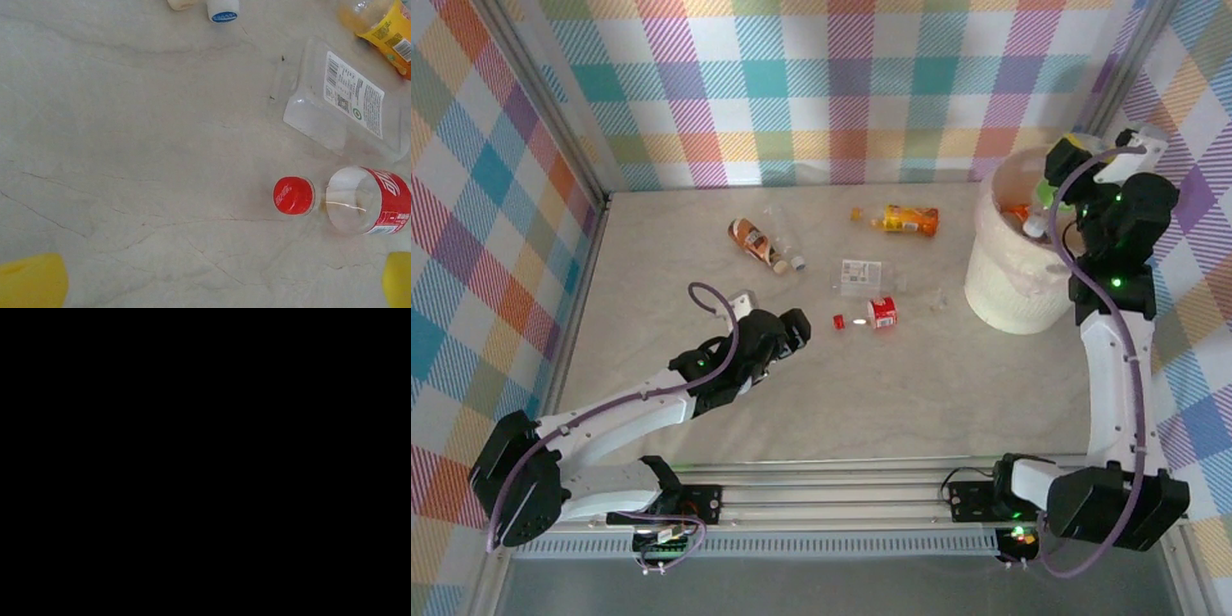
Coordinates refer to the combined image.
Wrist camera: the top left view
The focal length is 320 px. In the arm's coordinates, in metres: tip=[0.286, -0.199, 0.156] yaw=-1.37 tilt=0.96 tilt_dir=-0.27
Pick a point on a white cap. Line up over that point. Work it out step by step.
White cap: pixel (222, 1)
Going straight down, the gripper lands at: (108, 270)
Offset right in the image ≈ 0.066 m
Offset up in the image ≈ 0.227 m
Image right, in the arm's axes = (cos(yaw), sin(yaw)) = (cos(-1.37), sin(-1.37)) = (0.199, -0.980)
Image up, in the arm's axes = (-sin(yaw), cos(yaw)) = (0.980, 0.199)
Move = offset right × image right + offset up × image up = 0.066 × (0.199, -0.980) + 0.227 × (0.980, 0.199) = (0.236, -0.020) m
Target = tip + move = (0.286, -0.199) + (0.236, -0.020) = (0.522, -0.219) m
Distance to move = √(0.236² + (-0.020)²) = 0.237 m
Lined up before the move (within 0.02 m)? 0.237 ≥ 0.02, so no
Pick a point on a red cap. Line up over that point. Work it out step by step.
Red cap: pixel (294, 194)
Going straight down, the gripper lands at: (108, 270)
Offset right in the image ≈ 0.121 m
Offset up in the image ≈ 0.053 m
Image right, in the arm's axes = (cos(yaw), sin(yaw)) = (cos(-1.37), sin(-1.37)) = (0.199, -0.980)
Image up, in the arm's axes = (-sin(yaw), cos(yaw)) = (0.980, 0.199)
Move = offset right × image right + offset up × image up = 0.121 × (0.199, -0.980) + 0.053 × (0.980, 0.199) = (0.076, -0.108) m
Target = tip + move = (0.286, -0.199) + (0.076, -0.108) = (0.362, -0.307) m
Distance to move = √(0.076² + (-0.108)²) = 0.132 m
Lined up before the move (within 0.02 m)? 0.132 ≥ 0.02, so no
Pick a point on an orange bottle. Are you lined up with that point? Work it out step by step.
Orange bottle: pixel (391, 24)
Going straight down, the gripper lands at: (108, 270)
Offset right in the image ≈ 0.297 m
Offset up in the image ≈ 0.286 m
Image right, in the arm's axes = (cos(yaw), sin(yaw)) = (cos(-1.37), sin(-1.37)) = (0.199, -0.980)
Image up, in the arm's axes = (-sin(yaw), cos(yaw)) = (0.980, 0.199)
Move = offset right × image right + offset up × image up = 0.297 × (0.199, -0.980) + 0.286 × (0.980, 0.199) = (0.339, -0.234) m
Target = tip + move = (0.286, -0.199) + (0.339, -0.234) = (0.625, -0.433) m
Distance to move = √(0.339² + (-0.234)²) = 0.412 m
Lined up (within 0.02 m)? 0.412 ≥ 0.02, so no
